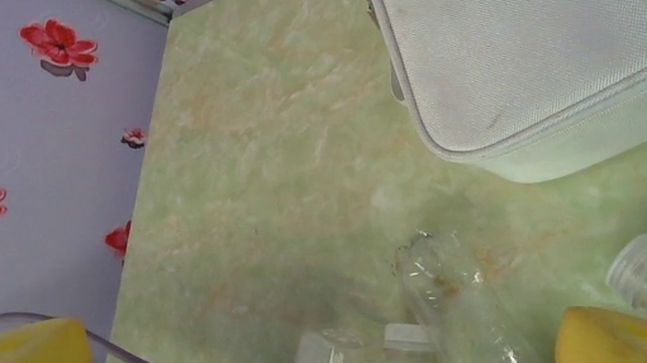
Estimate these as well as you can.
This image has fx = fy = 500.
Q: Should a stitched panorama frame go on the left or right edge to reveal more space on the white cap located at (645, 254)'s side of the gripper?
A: right
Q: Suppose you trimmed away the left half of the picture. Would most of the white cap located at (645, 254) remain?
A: yes
